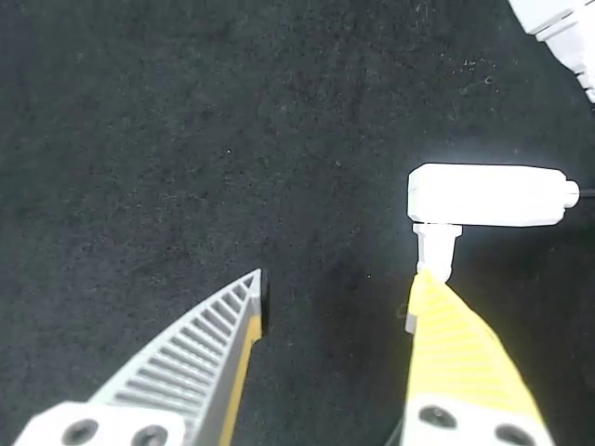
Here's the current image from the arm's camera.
Looking through the camera, the surface at column 214, row 104 is about 178 mm away.
From the camera's viewpoint, the farther of the surface at column 120, row 219 and the surface at column 459, row 339 is the surface at column 120, row 219.
Of the surface at column 80, row 391 and the surface at column 109, row 396, the one with the larger depth is the surface at column 80, row 391.
The distance from the camera to the surface at column 543, row 83 is 180 mm.
